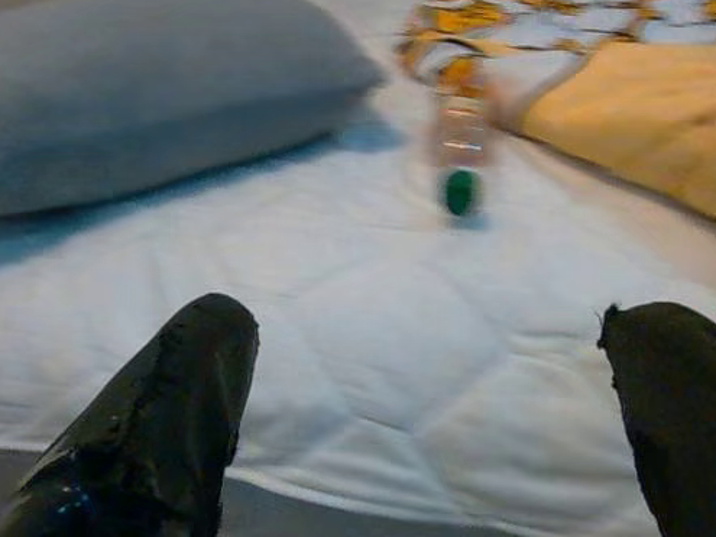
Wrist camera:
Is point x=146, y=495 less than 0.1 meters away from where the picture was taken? yes
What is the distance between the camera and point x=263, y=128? 0.482 meters
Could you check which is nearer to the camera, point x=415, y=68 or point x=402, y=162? point x=402, y=162
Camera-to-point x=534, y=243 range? 0.385 meters
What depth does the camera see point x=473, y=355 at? 0.347 meters
